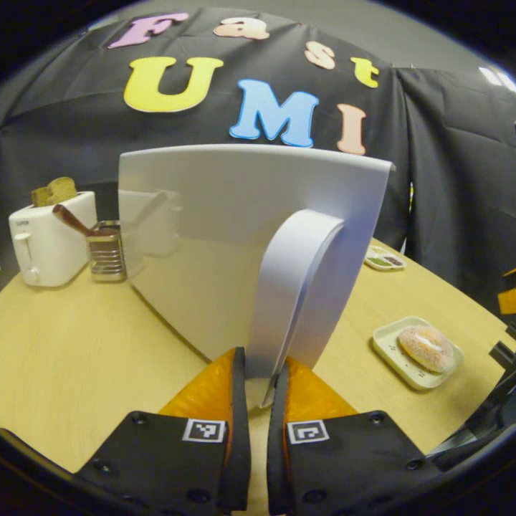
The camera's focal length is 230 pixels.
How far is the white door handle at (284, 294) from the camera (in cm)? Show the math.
Real size ≈ 2.1 cm
Edge pixels: (257, 283), (303, 303)
Apparent size = √((303 - 257)² + (303 - 283)²) = 50 px
Distance = focal length · real size / apparent size = 230 · 2.1 / 50 = 9.7 cm
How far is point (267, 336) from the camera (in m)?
0.104
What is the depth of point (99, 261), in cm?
35.9
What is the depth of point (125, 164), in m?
0.248
